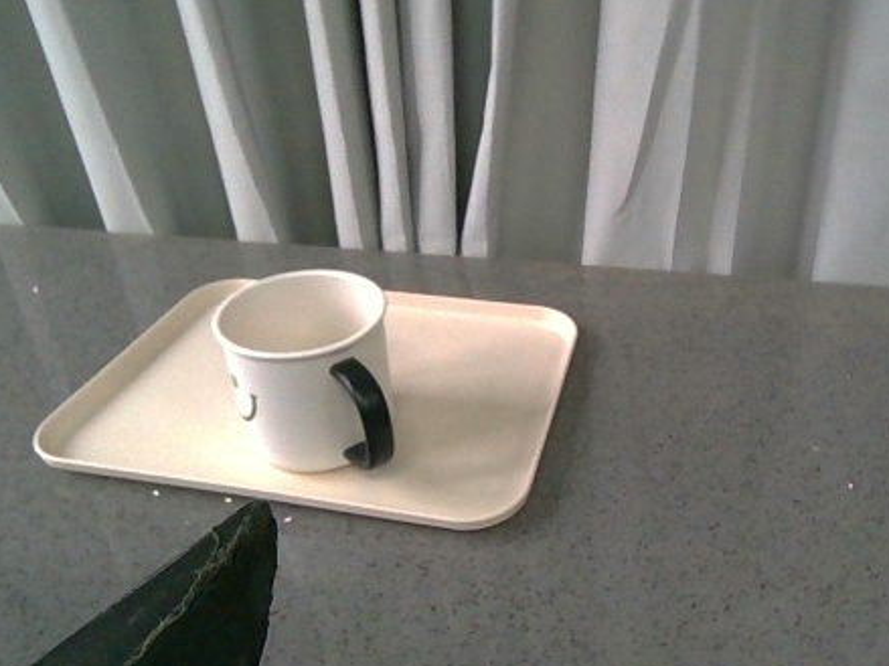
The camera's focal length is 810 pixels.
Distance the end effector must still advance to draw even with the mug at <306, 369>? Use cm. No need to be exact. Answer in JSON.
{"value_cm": 28}
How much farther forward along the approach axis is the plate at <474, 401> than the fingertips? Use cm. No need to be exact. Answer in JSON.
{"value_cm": 36}
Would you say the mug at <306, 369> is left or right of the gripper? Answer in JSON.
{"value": "left"}
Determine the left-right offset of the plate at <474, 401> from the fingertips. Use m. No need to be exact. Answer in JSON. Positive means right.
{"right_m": -0.06}
